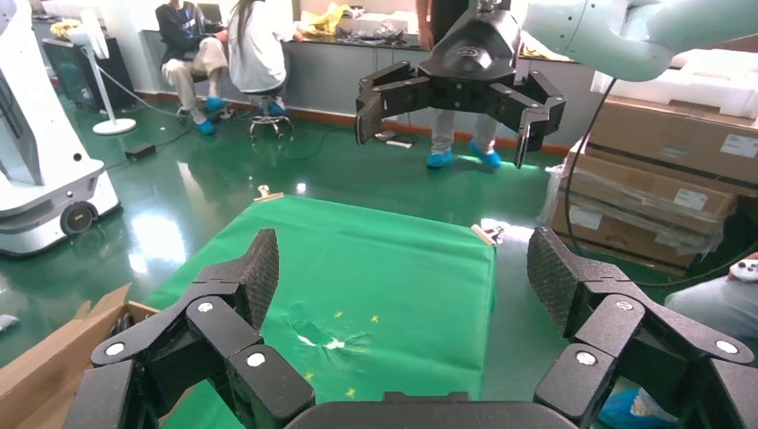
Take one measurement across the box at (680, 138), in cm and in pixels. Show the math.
Physical size ≈ 29.9 cm
Edges: (671, 176), (690, 103)
Size in the image = sqrt((690 - 671)^2 + (176 - 103)^2) = 75 px
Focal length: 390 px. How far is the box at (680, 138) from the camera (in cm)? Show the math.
Distance = focal length * physical size / size in the image = 390 * 29.9 / 75 = 155.5 cm
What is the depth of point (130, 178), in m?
2.682
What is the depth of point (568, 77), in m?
2.463
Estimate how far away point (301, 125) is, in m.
3.603
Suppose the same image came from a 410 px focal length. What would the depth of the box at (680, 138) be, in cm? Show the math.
Distance = focal length * physical size / size in the image = 410 * 29.9 / 75 = 163.5 cm
